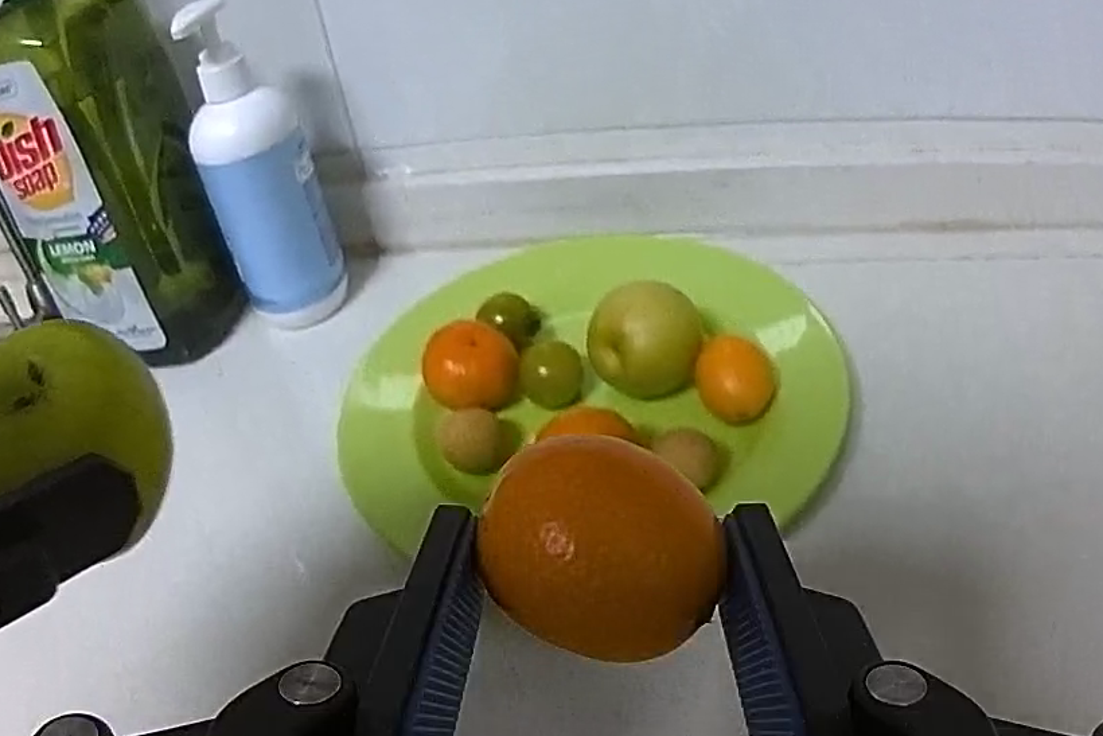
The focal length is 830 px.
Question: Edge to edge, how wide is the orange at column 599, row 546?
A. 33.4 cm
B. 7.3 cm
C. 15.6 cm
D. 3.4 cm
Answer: D. 3.4 cm

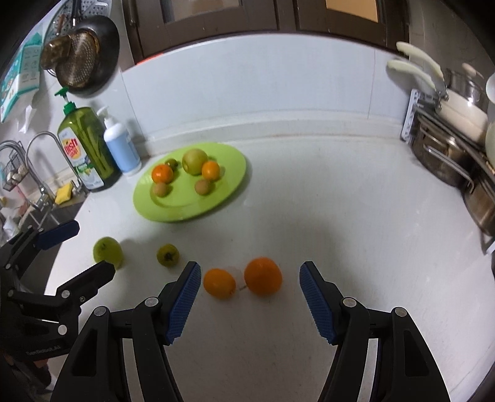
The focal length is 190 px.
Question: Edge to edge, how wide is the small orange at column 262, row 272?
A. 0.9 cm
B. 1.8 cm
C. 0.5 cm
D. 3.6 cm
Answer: D. 3.6 cm

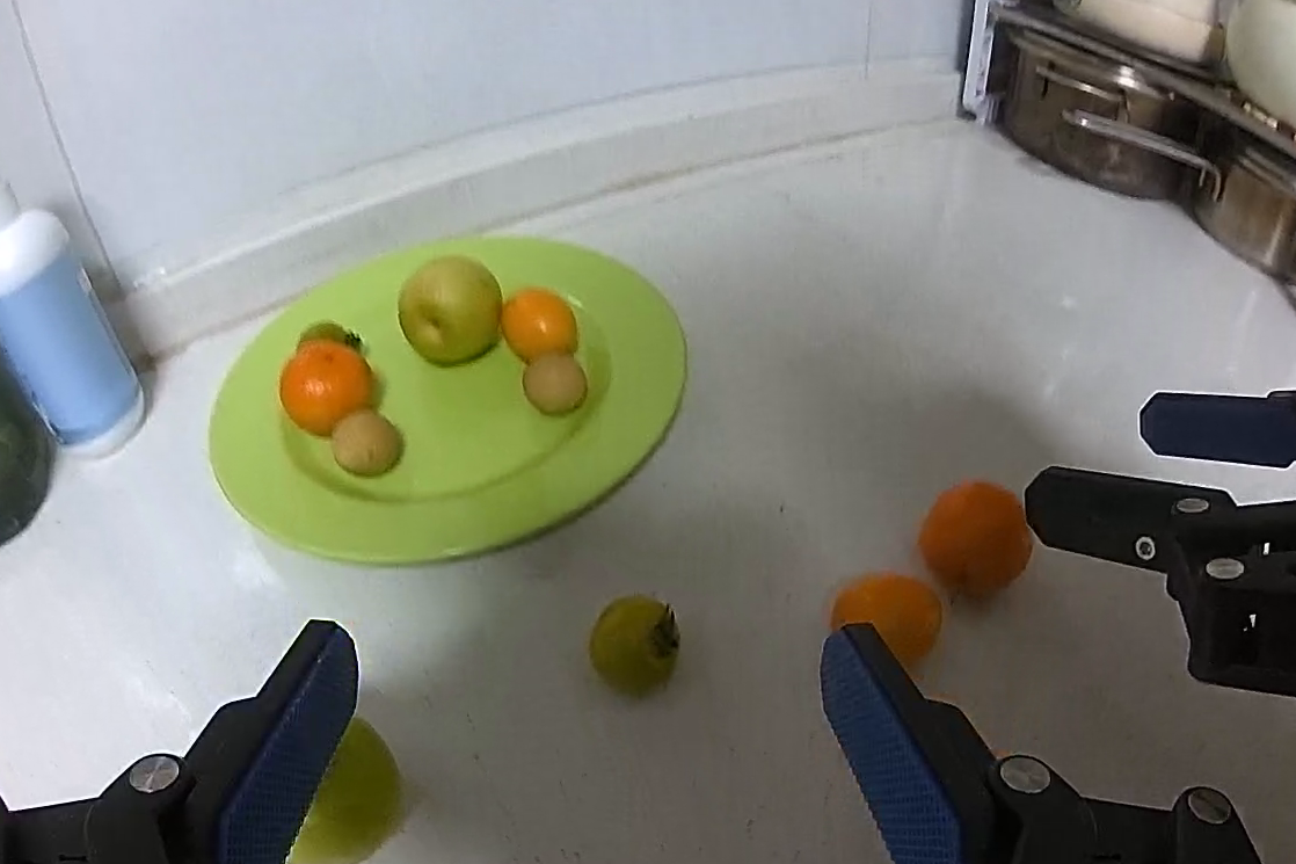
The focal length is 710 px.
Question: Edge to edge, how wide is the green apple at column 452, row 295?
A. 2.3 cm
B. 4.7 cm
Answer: B. 4.7 cm

